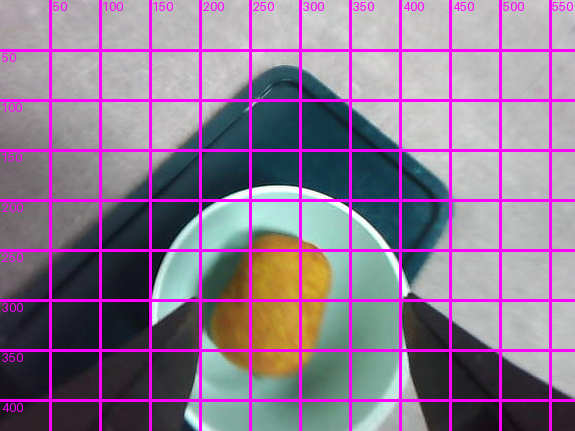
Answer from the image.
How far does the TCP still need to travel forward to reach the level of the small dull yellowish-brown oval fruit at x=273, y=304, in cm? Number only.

8.7

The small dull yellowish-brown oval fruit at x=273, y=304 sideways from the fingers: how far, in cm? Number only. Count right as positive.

-1.6

